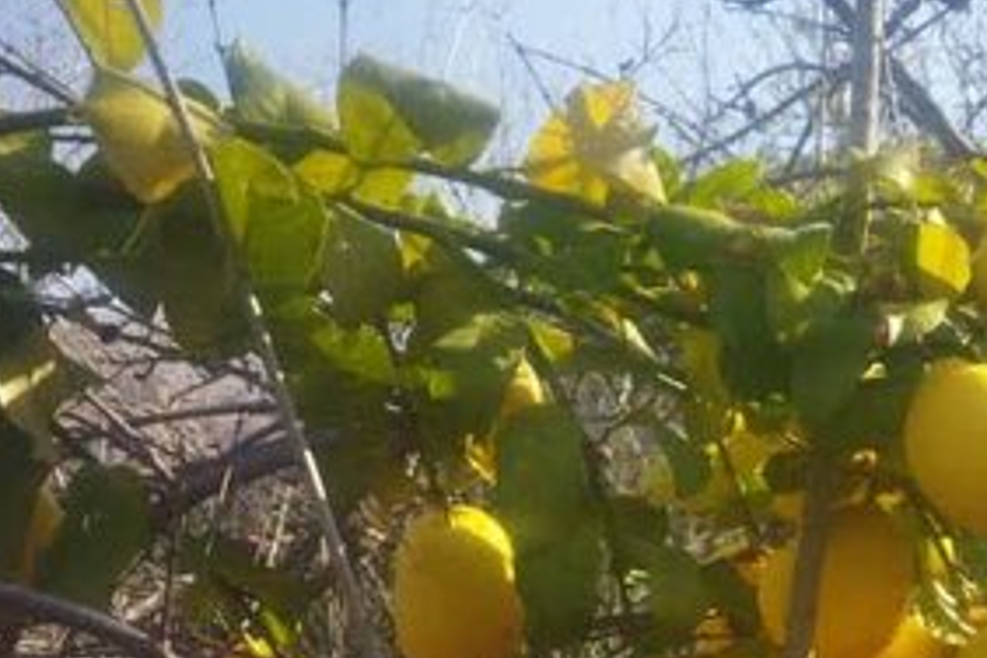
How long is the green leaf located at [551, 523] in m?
0.10 m
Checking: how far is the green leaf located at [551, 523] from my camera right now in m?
1.40 m
